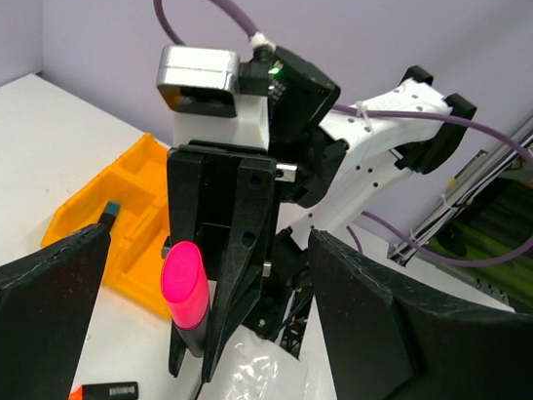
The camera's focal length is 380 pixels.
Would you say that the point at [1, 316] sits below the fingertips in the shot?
Yes.

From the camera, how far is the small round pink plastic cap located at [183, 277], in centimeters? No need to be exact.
Somewhere near 14 cm.

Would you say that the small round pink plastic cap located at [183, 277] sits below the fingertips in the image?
Yes.

